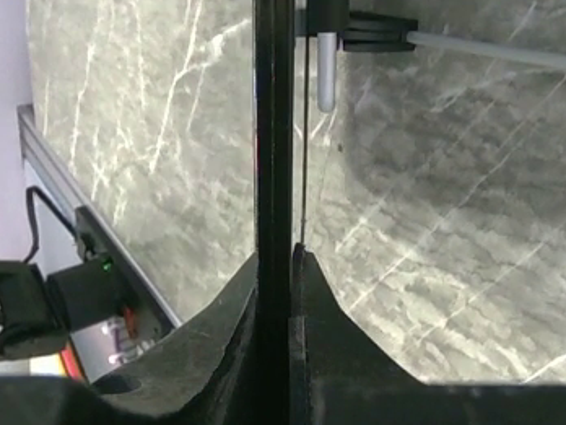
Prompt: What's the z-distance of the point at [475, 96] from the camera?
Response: 9.8 inches

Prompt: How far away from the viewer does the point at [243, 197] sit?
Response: 16.5 inches

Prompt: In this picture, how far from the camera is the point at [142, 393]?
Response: 2.8 inches

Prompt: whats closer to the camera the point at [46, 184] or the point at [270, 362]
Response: The point at [270, 362]

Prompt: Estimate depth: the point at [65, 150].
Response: 27.7 inches

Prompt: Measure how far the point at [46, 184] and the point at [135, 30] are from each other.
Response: 14.7 inches

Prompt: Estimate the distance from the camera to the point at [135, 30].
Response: 19.0 inches

